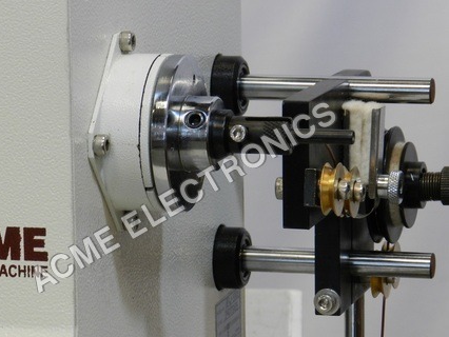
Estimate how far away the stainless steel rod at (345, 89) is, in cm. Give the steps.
Edge pixels: (239, 87), (435, 91)
Physical size ≈ 9.1 cm
Size in pixels = √((435 - 239)² + (91 - 87)²) = 196 px
Focal length ≈ 2450 px
Distance = focal length · physical size / size in pixels = 2450 · 9.1 / 196 = 113.8 cm
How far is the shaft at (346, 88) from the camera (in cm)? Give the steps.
Edge pixels: (239, 87), (435, 91)
Physical size ≈ 9.1 cm
Size in pixels = √((435 - 239)² + (91 - 87)²) = 196 px
Distance = focal length · physical size / size in pixels = 2450 · 9.1 / 196 = 113.8 cm
